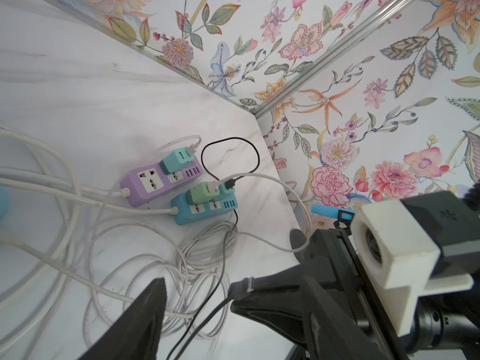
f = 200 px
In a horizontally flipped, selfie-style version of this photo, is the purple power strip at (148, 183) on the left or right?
Right.
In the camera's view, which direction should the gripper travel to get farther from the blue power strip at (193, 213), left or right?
Right.
